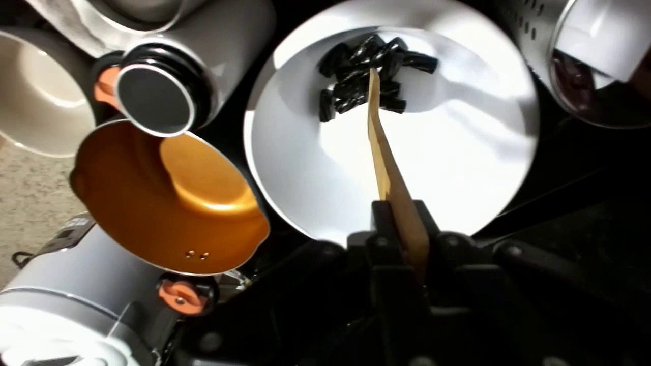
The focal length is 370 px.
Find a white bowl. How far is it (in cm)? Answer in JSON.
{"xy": [462, 136], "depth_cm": 42.2}
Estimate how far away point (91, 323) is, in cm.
53.5
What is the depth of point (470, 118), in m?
0.406
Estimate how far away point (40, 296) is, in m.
0.536
